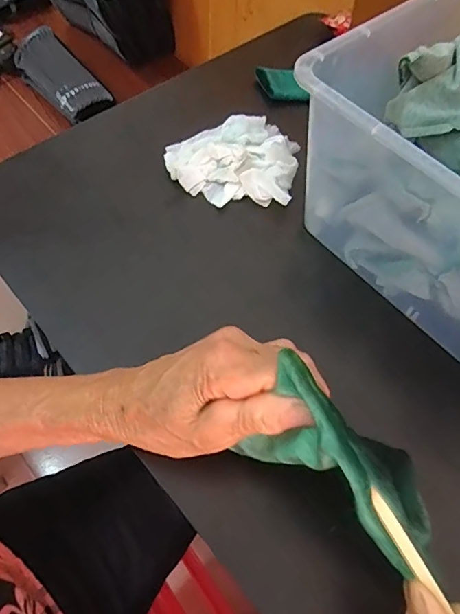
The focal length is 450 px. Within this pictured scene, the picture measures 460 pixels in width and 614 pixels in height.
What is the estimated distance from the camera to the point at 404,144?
0.240m

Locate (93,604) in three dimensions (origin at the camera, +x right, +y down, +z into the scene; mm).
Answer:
(-134, 291, 439)

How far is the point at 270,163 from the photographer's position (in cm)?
40.1

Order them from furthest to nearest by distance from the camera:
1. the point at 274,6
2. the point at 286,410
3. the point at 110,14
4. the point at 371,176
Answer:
1. the point at 110,14
2. the point at 274,6
3. the point at 371,176
4. the point at 286,410

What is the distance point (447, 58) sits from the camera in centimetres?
32.4

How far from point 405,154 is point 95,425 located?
22.7 cm

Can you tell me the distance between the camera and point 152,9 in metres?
0.741

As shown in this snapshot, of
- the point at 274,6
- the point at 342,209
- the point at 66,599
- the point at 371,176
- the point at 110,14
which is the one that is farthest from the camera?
the point at 110,14

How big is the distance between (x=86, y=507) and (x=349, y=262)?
350 millimetres

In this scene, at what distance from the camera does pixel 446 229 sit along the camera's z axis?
0.928ft

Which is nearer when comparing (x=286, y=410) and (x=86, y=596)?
(x=286, y=410)

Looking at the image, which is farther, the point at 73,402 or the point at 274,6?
the point at 274,6

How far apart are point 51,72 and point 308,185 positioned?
657mm

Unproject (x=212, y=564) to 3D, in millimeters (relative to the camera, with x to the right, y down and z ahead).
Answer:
(-36, 531, 922)

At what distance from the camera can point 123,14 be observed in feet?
2.361

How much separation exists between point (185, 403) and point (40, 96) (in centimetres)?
79.0

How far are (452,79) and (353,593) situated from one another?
1.217ft

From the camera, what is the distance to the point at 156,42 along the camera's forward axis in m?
0.798

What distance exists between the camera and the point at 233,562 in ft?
1.067

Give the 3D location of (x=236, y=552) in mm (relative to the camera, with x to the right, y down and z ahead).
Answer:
(5, 180, 328)

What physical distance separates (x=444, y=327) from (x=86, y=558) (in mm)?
395

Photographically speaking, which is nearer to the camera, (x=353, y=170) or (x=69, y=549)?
(x=353, y=170)

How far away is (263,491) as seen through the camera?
340 mm
